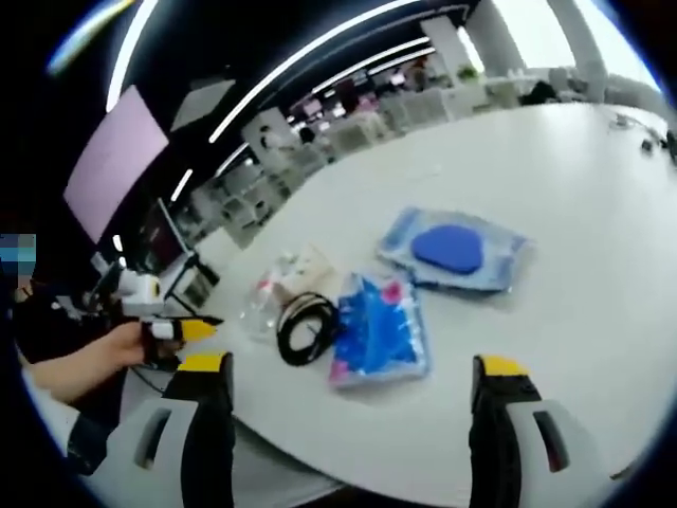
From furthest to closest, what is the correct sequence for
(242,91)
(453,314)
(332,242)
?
1. (242,91)
2. (332,242)
3. (453,314)

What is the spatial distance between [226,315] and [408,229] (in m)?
0.467

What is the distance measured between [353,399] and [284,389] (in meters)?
0.106

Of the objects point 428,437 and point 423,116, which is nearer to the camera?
point 428,437

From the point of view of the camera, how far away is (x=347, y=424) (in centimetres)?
18.1

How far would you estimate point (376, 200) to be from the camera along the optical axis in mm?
535

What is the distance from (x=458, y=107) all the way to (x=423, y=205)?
3.047 meters

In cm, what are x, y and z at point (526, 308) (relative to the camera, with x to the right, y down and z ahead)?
(17.9, 5.1, 17.2)

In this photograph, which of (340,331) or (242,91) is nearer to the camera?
(340,331)

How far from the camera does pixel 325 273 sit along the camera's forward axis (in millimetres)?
403

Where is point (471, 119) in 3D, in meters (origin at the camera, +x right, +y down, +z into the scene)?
(0.531, -0.610, 0.737)

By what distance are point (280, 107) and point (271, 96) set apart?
36.0 centimetres

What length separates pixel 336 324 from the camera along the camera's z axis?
10.97 inches

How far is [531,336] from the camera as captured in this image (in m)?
0.150

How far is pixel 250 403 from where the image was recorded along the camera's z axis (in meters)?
0.252

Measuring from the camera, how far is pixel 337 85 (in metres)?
2.613

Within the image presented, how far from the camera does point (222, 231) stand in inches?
80.90
